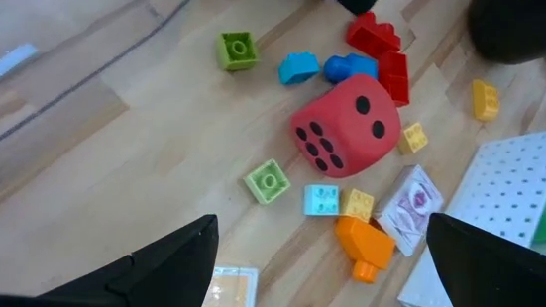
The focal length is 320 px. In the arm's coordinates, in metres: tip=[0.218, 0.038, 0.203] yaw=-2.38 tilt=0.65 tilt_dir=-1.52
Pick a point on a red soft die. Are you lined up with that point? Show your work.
Red soft die: at (346, 126)
Spot straight below the gripper: (206, 217)
Offset right in the picture ≈ 0.106 m
Offset up in the picture ≈ 0.081 m
Picture right, in the arm's axes = (cos(yaw), sin(yaw)) = (cos(-2.38), sin(-2.38)) = (-0.724, -0.690)
Picture up, in the arm's axes = (-sin(yaw), cos(yaw)) = (0.690, -0.724)
Move = offset right × picture right + offset up × picture up = 0.106 × (-0.724, -0.690) + 0.081 × (0.690, -0.724) = (-0.021, -0.132) m
Goal = tip + move = (0.218, 0.038) + (-0.021, -0.132) = (0.197, -0.094) m
Length of the move = √((-0.021)² + (-0.132)²) = 0.134 m
Lined up (within 0.02 m)? 0.134 ≥ 0.02, so no
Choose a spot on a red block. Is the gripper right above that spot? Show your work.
Red block: at (372, 37)
Spot straight below the gripper: (206, 217)
Offset right in the picture ≈ 0.184 m
Offset up in the picture ≈ 0.213 m
Picture right, in the arm's axes = (cos(yaw), sin(yaw)) = (cos(-2.38), sin(-2.38)) = (-0.724, -0.690)
Picture up, in the arm's axes = (-sin(yaw), cos(yaw)) = (0.690, -0.724)
Move = offset right × picture right + offset up × picture up = 0.184 × (-0.724, -0.690) + 0.213 × (0.690, -0.724) = (0.014, -0.281) m
Goal = tip + move = (0.218, 0.038) + (0.014, -0.281) = (0.232, -0.243) m
Length of the move = √(0.014² + (-0.281)²) = 0.281 m
Lined up (within 0.02 m)? 0.281 ≥ 0.02, so no
